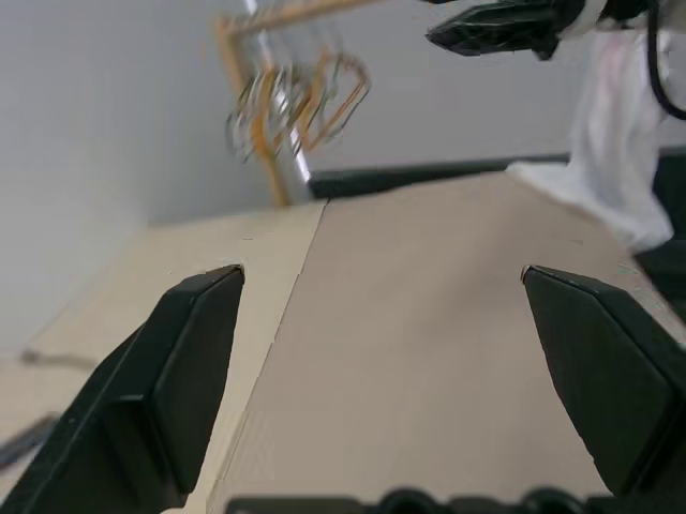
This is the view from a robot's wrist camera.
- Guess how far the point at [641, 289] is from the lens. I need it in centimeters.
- 40.8 centimeters.
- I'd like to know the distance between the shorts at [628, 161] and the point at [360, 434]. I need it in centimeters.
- 52.2 centimeters.
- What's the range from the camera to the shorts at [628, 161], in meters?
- 0.574 meters.
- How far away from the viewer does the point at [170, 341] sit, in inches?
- 2.6 inches.
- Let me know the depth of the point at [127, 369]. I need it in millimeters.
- 63 millimeters.
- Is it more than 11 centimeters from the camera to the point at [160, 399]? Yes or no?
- No.
